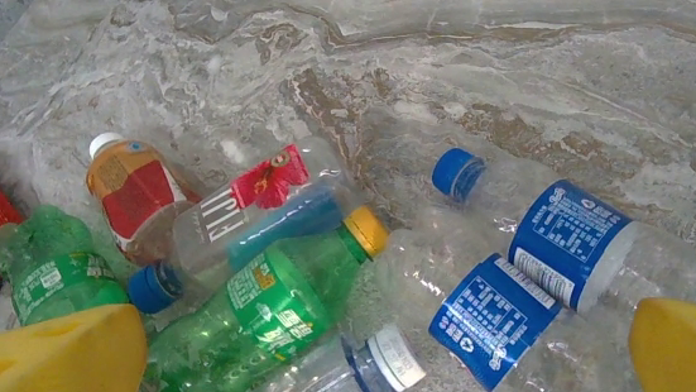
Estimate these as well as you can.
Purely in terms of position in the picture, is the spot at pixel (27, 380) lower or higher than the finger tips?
lower
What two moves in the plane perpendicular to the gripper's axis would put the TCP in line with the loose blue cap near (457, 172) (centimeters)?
right: 4.5, down: 7.3
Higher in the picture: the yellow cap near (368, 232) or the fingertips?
the yellow cap near (368, 232)
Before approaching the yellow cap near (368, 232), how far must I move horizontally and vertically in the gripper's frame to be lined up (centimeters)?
left: 0.9, down: 10.0
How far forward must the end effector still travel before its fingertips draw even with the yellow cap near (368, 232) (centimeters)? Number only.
16.9
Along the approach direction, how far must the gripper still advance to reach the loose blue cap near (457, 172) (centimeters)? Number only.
19.1
